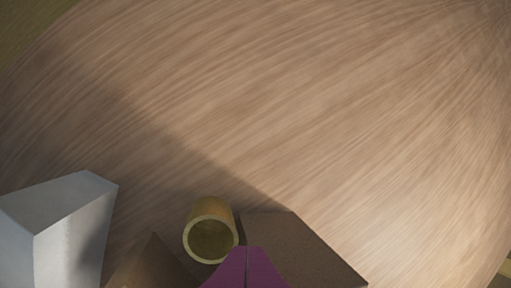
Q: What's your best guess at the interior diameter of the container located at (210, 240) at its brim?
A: around 3.3cm
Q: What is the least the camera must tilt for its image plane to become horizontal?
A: around 10°
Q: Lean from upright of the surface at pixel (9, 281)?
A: around 90°
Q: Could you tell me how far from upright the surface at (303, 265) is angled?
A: around 0°
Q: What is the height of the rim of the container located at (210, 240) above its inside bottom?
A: around 4.6cm
